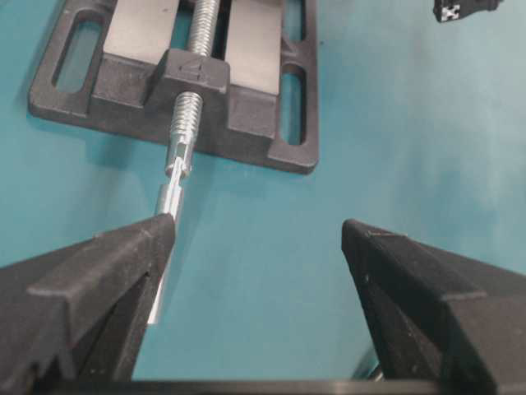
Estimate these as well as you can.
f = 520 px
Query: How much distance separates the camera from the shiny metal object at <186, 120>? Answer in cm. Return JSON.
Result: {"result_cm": 24.4}
